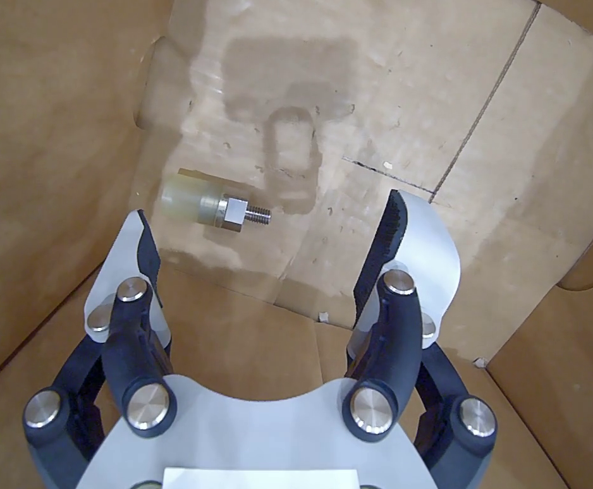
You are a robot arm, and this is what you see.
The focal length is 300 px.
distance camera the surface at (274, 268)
About 0.206 meters.
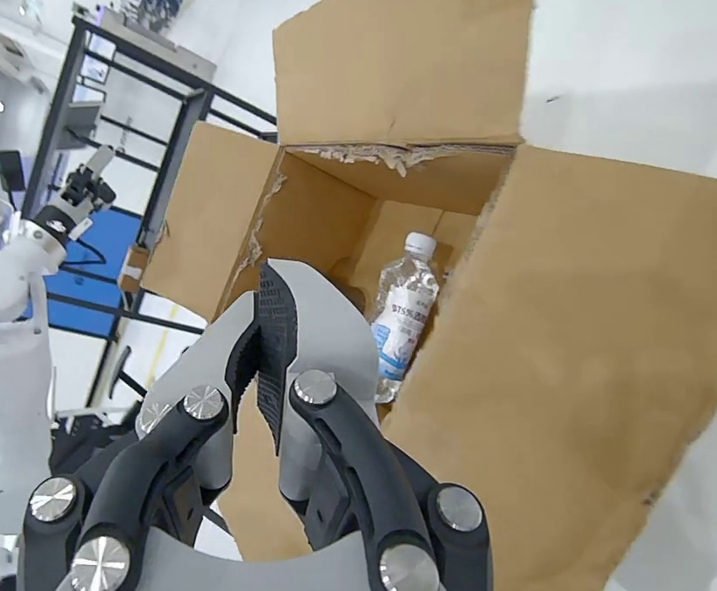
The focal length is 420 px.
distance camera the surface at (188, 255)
About 0.489 meters.
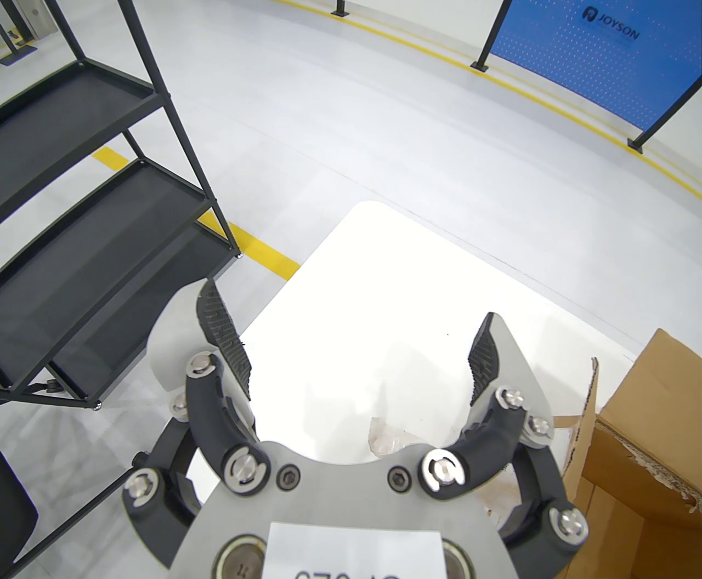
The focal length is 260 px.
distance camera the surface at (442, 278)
About 0.504 meters.
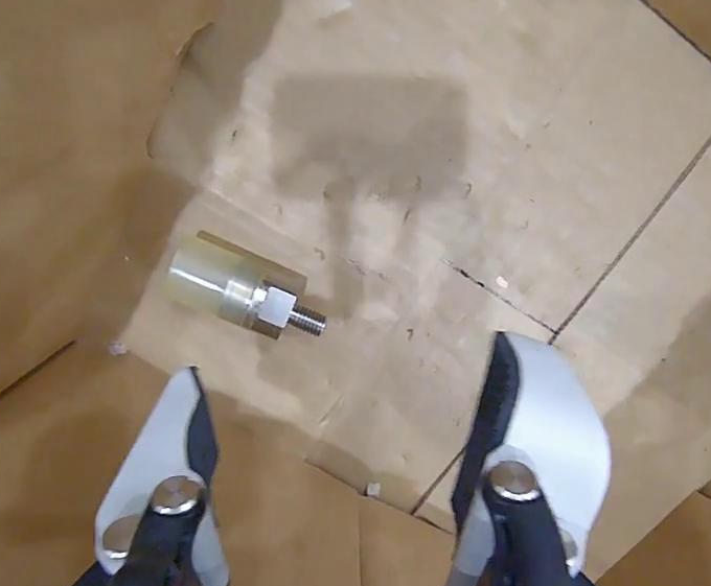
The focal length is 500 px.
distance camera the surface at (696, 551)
About 0.215 meters.
